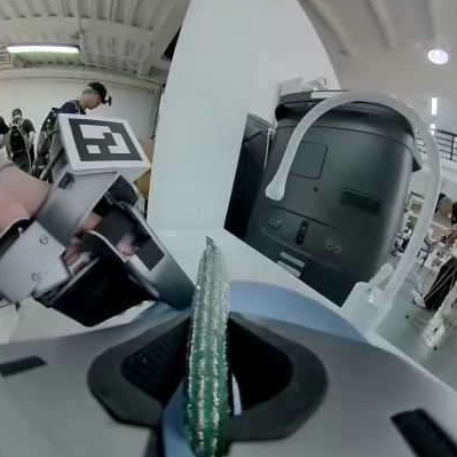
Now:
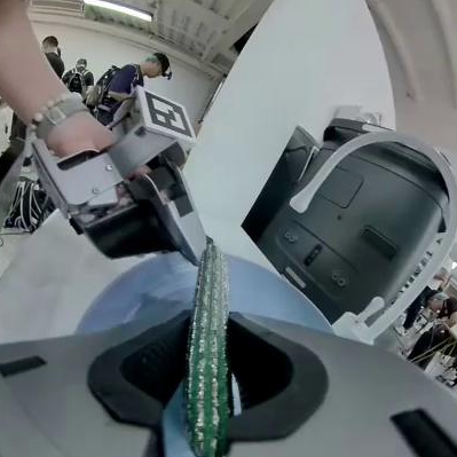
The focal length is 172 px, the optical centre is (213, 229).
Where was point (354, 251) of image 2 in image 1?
[339, 216]
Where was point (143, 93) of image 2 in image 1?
moved
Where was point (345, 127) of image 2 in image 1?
[294, 101]
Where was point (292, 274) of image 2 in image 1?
[287, 257]
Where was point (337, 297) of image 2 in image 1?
[337, 265]
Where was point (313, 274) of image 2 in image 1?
[307, 250]
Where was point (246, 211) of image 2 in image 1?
[225, 212]
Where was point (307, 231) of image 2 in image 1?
[289, 212]
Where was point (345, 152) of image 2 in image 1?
[306, 126]
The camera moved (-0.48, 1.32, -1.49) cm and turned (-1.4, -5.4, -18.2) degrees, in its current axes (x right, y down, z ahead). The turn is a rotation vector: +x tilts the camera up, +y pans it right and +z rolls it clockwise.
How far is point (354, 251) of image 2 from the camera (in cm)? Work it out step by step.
Match in image 1: (339, 216)
Lens distortion: too large to triangulate
Depth by eye ≈ 43.8 cm
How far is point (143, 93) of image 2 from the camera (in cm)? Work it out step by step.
Match in image 1: it moved, so can't triangulate
Depth by eye ≈ 13.7 cm
